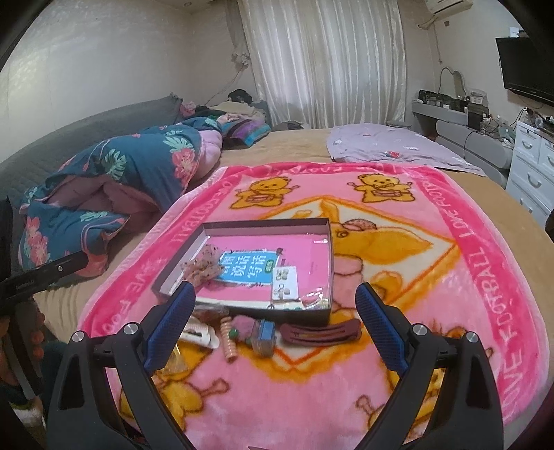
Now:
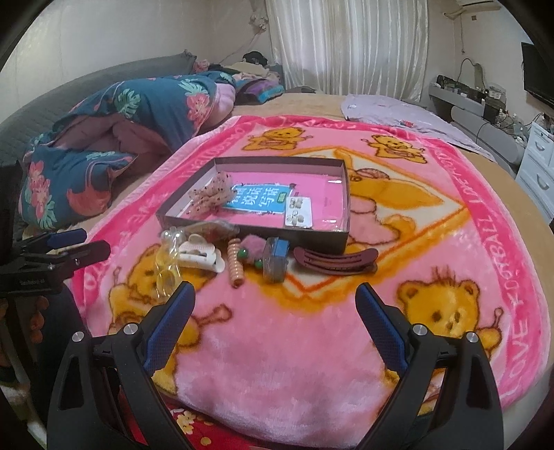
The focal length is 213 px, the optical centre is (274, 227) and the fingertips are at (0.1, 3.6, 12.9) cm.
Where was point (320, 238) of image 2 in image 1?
[305, 315]
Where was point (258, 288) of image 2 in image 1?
[251, 363]
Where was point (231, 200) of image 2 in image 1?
[221, 274]
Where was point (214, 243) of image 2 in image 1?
[208, 322]
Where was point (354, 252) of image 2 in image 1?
[338, 322]
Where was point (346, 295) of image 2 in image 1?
[331, 364]
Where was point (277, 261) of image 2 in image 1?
[264, 343]
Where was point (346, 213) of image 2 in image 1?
[330, 281]
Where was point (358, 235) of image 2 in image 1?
[345, 300]
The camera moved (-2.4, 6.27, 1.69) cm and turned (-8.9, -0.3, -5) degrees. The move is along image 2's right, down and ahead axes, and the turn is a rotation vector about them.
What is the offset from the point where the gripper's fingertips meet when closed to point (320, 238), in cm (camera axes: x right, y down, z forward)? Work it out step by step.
Match in image 1: (305, 315)
Lens distortion: too large to triangulate
Depth by eye ≈ 25.7 cm
Right of the camera = (x − centre x) × depth ÷ focal length = (320 − 274) × 25.7 ÷ 213 = 5.6 cm
Down from the camera = (y − centre y) × depth ÷ focal length = (238 − 227) × 25.7 ÷ 213 = 1.3 cm
Offset = (right, down, depth) − fingertips = (5.6, 1.3, 25.7) − (0.1, 3.6, 12.9) = (5.5, -2.3, 12.8) cm
Between the fingers? no
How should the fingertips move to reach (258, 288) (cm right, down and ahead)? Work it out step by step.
Match in image 1: (251, 363)
Lens distortion: too large to triangulate
Depth by eye ≈ 24.1 cm
Right of the camera ≈ -1.9 cm
Down from the camera ≈ 7.2 cm
Offset = (right, down, depth) − fingertips = (-1.9, 7.2, 24.1) − (0.1, 3.6, 12.9) = (-2.0, 3.6, 11.2) cm
Between the fingers? no
